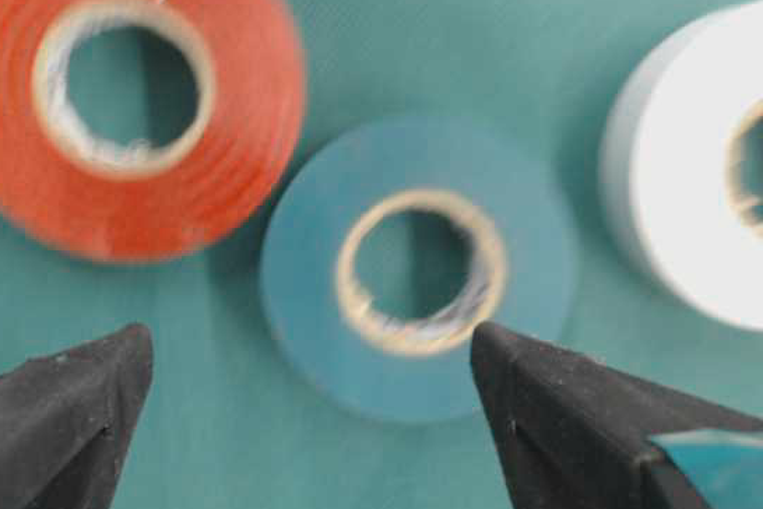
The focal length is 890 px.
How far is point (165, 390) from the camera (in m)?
0.218
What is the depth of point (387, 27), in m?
0.206
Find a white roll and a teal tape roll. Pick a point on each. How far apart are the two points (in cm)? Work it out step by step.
White roll: at (693, 171), depth ≈ 19.9 cm
Teal tape roll: at (417, 269), depth ≈ 21.7 cm
Offset in the image plane ≈ 6.4 cm
Depth offset = 21.7 - 19.9 = 1.8 cm
Total distance = √(offset in the image plane² + depth offset²) = √(6.4² + 1.8²) = 6.6 cm
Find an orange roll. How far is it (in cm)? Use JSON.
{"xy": [122, 111], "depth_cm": 20.4}
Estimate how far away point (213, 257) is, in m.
0.213
